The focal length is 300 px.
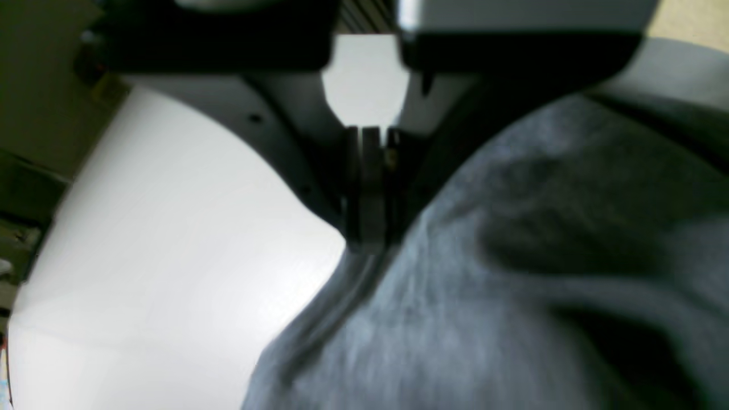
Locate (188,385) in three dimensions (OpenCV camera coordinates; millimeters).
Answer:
(-135, 137, 237)

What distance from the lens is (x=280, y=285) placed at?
218 mm

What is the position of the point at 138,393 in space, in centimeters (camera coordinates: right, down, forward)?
(-19.7, 16.4, 26.7)

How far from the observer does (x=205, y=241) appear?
29.4 centimetres

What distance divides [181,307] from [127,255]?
170 mm

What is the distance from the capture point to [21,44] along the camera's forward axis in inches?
43.49

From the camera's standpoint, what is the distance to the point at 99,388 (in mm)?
308

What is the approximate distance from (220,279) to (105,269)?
26.5 centimetres

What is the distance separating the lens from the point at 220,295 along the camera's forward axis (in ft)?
0.826

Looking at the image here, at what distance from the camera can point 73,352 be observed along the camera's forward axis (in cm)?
37.5

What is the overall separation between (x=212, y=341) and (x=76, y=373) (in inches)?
10.18

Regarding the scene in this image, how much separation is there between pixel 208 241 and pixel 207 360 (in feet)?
0.340

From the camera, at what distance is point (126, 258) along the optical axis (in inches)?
15.01

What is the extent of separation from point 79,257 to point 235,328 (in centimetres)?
44.1

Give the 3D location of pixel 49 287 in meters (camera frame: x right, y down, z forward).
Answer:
(-0.550, 0.144, 0.529)

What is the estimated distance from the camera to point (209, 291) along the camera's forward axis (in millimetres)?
261

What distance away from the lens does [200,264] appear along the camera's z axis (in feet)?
0.929

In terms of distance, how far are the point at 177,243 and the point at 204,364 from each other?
0.456ft
